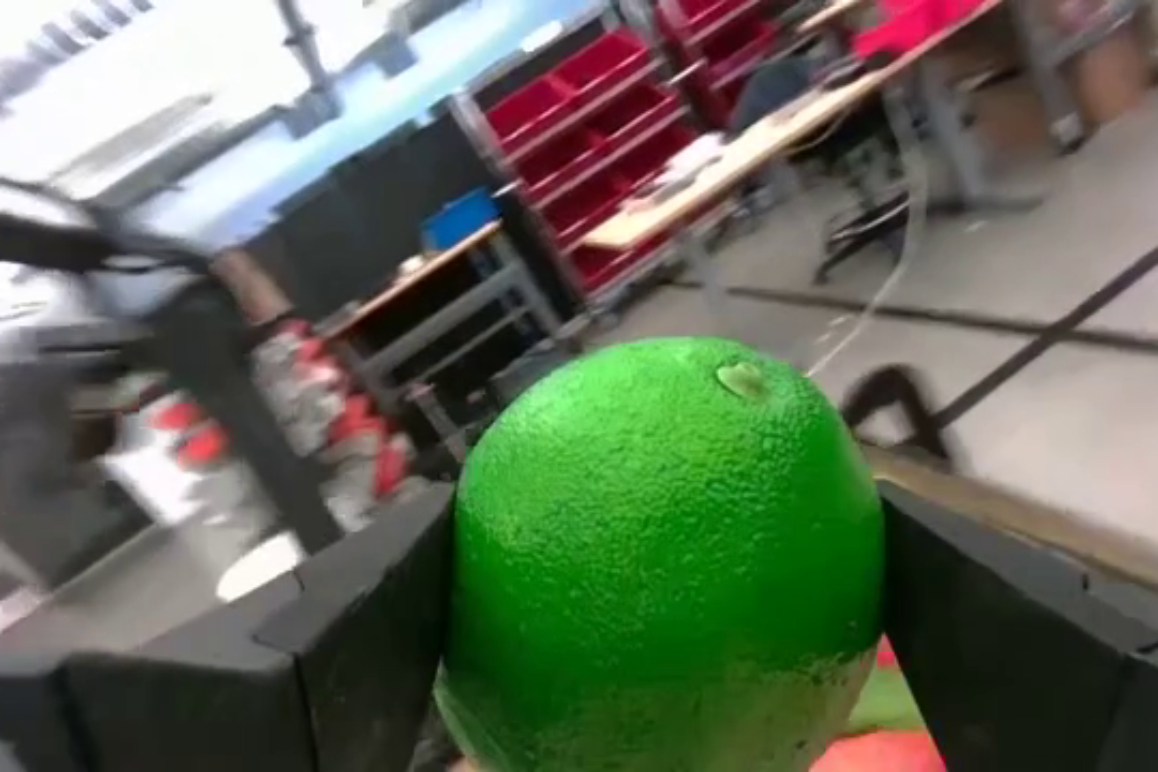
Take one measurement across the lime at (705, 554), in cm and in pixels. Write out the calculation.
Real span: about 5.5 cm
Edge pixels: (453, 554), (882, 554)
Span in pixels = 882 - 453 = 429 px
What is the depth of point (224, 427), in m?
0.493
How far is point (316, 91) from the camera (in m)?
4.234
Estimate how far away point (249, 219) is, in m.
4.304
